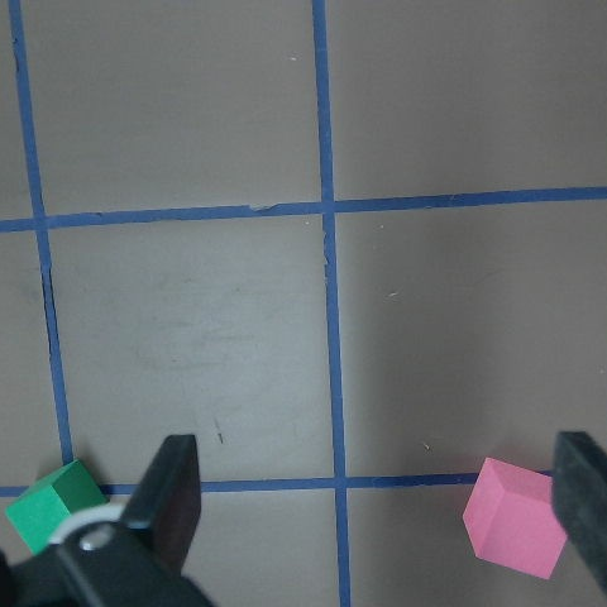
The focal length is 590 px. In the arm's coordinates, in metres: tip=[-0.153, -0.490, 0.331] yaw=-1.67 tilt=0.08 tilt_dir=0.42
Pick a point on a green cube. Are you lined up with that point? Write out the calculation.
Green cube: at (65, 492)
Spot straight below the gripper: (372, 294)
Gap right in the picture ≈ -0.256 m
Gap up in the picture ≈ -0.159 m
Picture right, in the arm's axes = (cos(yaw), sin(yaw)) = (cos(-1.67), sin(-1.67)) = (-0.099, -0.995)
Picture up, in the arm's axes = (-sin(yaw), cos(yaw)) = (0.995, -0.099)
Move = gap right × picture right + gap up × picture up = -0.256 × (-0.099, -0.995) + (-0.159) × (0.995, -0.099) = (-0.133, 0.270) m
Goal = tip + move = (-0.153, -0.490) + (-0.133, 0.270) = (-0.286, -0.220) m
Length of the move = √((-0.133)² + 0.270²) = 0.301 m
Lined up (within 0.02 m)? 0.301 ≥ 0.02, so no
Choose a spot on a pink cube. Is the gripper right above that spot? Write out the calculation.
Pink cube: at (515, 530)
Spot straight below the gripper: (372, 294)
Gap right in the picture ≈ 0.107 m
Gap up in the picture ≈ -0.175 m
Picture right, in the arm's axes = (cos(yaw), sin(yaw)) = (cos(-1.67), sin(-1.67)) = (-0.099, -0.995)
Picture up, in the arm's axes = (-sin(yaw), cos(yaw)) = (0.995, -0.099)
Move = gap right × picture right + gap up × picture up = 0.107 × (-0.099, -0.995) + (-0.175) × (0.995, -0.099) = (-0.185, -0.089) m
Goal = tip + move = (-0.153, -0.490) + (-0.185, -0.089) = (-0.338, -0.579) m
Length of the move = √((-0.185)² + (-0.089)²) = 0.205 m
Lined up (within 0.02 m)? 0.205 ≥ 0.02, so no
